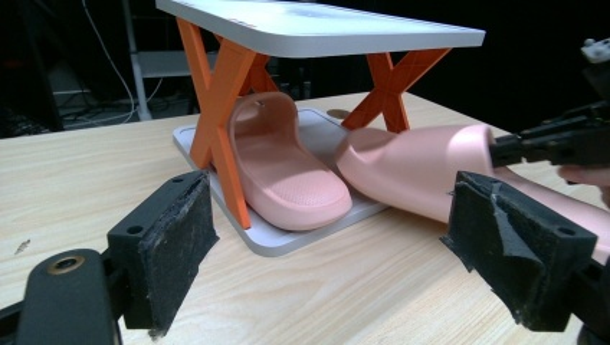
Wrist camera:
Depth estimate for the held slipper near (417, 168), please. Answer: Estimated at 0.268 m.
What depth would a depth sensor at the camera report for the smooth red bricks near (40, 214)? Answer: I can't tell, because I don't see any smooth red bricks.
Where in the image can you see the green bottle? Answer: I don't see any green bottle in this image.
